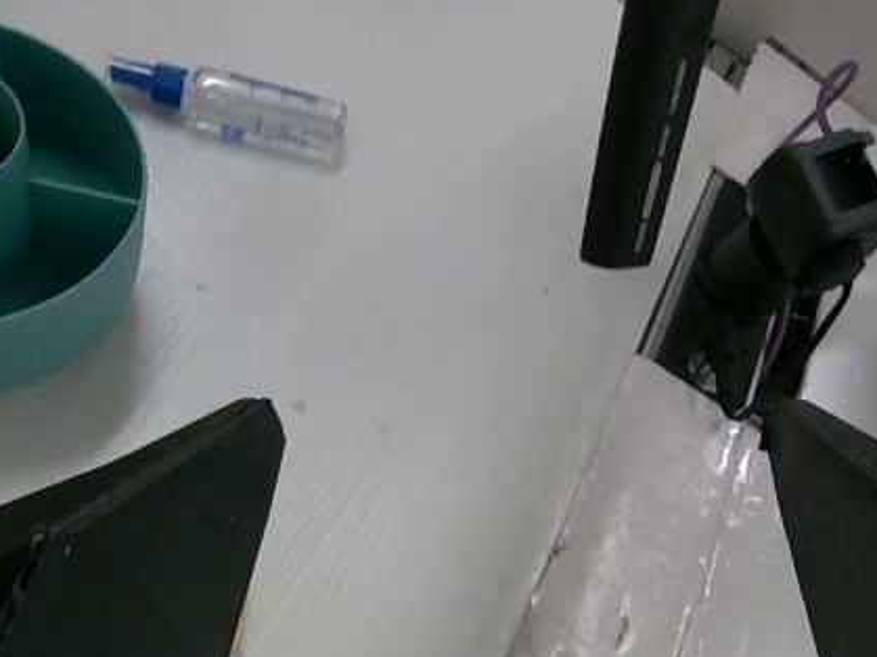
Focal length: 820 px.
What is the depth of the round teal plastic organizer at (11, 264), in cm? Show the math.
Real size ≈ 15.2 cm
Edges: (12, 32), (12, 388)
Apparent size = 388 - 32 = 356 px
Distance from the camera = focal length * real size / apparent size = 820 * 15.2 / 356 = 35.0 cm
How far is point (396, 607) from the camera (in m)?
0.408
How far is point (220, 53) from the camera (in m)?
0.502
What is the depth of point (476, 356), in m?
0.491
